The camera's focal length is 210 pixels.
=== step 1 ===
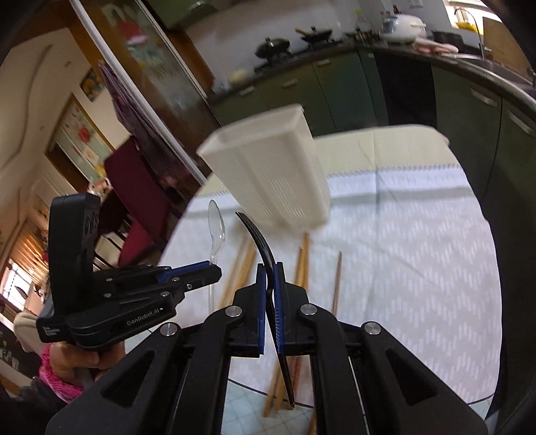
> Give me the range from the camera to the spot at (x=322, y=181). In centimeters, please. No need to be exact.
26 cm
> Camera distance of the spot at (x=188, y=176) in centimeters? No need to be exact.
133 cm
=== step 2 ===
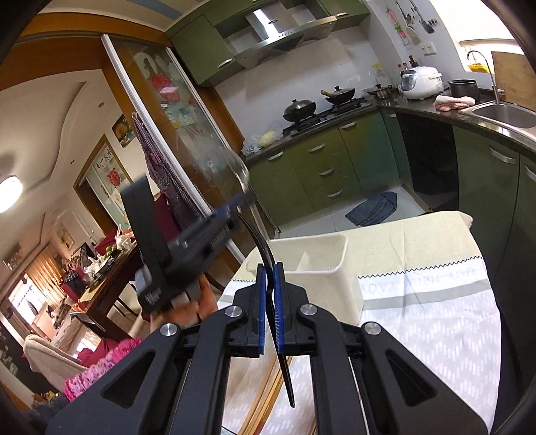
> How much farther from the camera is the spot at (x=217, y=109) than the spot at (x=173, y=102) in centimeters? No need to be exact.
60 cm
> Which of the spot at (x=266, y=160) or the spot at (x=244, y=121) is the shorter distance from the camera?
the spot at (x=266, y=160)
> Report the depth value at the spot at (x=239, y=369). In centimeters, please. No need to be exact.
31 cm
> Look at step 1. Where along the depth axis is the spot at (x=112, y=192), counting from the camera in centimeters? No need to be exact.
149 cm
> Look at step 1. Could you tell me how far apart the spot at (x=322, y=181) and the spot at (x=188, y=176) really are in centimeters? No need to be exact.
126 cm
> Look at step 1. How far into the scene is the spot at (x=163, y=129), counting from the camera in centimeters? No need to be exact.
90 cm
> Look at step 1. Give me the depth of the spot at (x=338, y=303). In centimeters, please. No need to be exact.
21 cm
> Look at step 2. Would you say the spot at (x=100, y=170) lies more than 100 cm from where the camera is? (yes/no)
yes
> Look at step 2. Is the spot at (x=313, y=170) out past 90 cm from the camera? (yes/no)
yes
